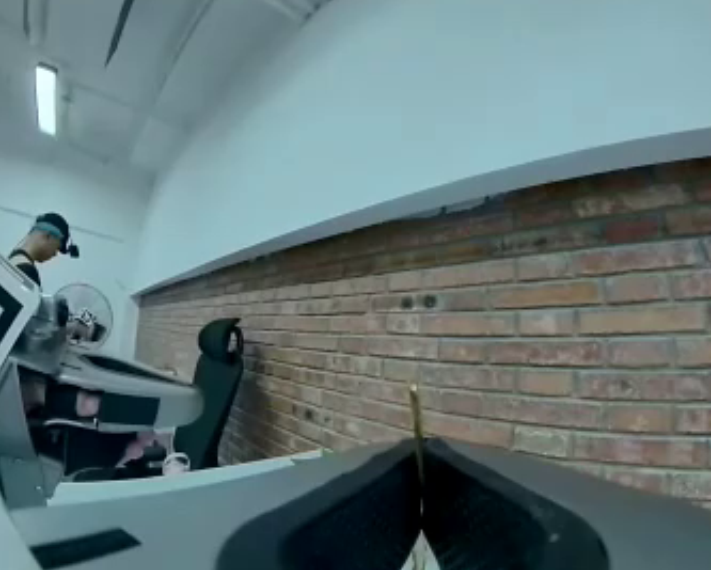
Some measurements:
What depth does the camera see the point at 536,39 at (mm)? about 519 mm
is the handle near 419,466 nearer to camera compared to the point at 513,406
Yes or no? yes
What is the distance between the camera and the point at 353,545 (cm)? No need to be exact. about 7 cm
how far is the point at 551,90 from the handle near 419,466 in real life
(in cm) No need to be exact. about 67 cm
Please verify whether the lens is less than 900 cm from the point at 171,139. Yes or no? yes
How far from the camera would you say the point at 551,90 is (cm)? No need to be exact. about 48 cm
